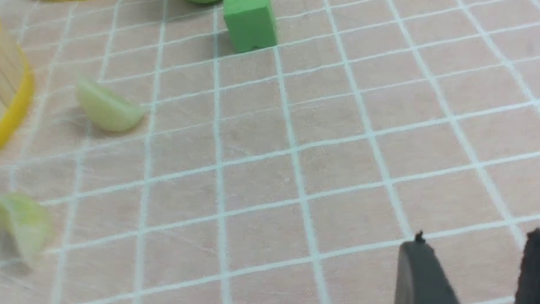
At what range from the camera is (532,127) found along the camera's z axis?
0.302 metres

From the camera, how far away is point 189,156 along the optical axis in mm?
347

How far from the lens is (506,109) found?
0.316 meters

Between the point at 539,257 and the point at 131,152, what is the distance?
0.987 feet

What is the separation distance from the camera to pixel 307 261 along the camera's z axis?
27.2 centimetres

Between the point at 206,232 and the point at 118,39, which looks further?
the point at 118,39

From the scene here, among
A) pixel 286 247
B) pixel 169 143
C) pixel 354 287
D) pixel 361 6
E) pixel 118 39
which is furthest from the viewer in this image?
pixel 118 39

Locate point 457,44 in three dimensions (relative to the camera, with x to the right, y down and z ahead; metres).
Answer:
(0.130, -0.074, 0.369)

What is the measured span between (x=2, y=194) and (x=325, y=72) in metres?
0.239

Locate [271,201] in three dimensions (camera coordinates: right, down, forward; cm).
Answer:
(0.1, 2.9, 30.5)

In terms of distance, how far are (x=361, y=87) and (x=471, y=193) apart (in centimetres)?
11.1

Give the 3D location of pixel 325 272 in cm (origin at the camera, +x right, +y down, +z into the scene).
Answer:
(2.8, 6.0, 26.6)

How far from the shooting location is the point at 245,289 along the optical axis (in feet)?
0.885

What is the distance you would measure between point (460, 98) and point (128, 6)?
1.071 feet

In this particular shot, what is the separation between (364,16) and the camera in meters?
0.416

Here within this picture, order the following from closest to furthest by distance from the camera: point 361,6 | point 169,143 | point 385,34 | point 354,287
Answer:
1. point 354,287
2. point 169,143
3. point 385,34
4. point 361,6

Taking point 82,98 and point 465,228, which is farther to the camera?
point 82,98

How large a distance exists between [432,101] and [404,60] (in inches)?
1.85

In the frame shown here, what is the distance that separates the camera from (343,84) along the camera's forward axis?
363 millimetres

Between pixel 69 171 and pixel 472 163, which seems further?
pixel 69 171

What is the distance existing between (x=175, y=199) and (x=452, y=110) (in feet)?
0.583

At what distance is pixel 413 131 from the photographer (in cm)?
31.9

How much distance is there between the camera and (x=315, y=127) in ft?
1.114
